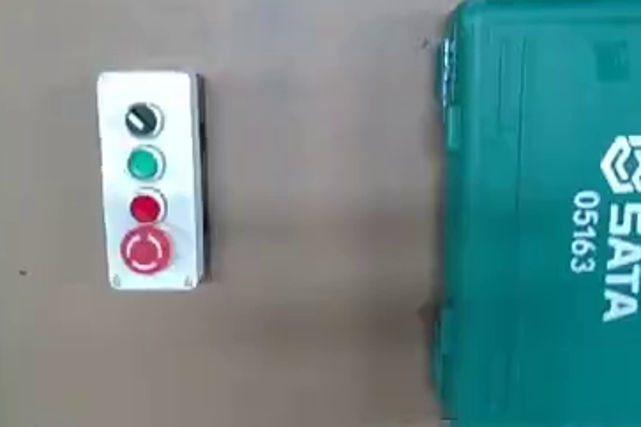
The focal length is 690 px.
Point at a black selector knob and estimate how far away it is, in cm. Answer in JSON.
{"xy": [143, 120], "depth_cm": 50.8}
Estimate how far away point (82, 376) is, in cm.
63.7
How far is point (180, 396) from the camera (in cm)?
63.6
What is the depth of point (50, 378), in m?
0.639
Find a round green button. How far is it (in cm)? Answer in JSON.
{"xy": [143, 161], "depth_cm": 51.5}
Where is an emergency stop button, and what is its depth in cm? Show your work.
Location: (149, 249)
Edges: (129, 267), (164, 232)
Size in the image = √((164 - 129)² + (267 - 232)²) = 49 px
Physical size ≈ 3.8 cm
Distance = focal length · physical size / size in the image = 690 · 3.8 / 49 = 53.5 cm
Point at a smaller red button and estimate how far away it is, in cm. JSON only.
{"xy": [143, 205], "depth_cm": 52.1}
